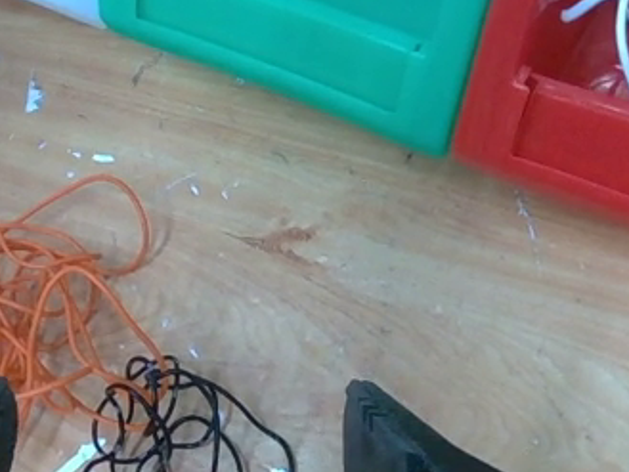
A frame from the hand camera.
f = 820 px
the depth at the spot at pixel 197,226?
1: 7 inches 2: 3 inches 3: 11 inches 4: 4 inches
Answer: 3
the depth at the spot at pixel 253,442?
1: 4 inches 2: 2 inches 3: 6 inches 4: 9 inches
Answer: 4
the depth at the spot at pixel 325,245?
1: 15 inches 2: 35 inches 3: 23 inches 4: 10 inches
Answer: 4
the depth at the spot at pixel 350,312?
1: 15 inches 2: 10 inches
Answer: 2
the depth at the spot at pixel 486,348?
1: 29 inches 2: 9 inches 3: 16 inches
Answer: 2
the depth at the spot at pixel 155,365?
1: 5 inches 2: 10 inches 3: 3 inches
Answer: 2
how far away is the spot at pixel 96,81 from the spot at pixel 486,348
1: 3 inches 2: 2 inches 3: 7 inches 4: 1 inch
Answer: 3
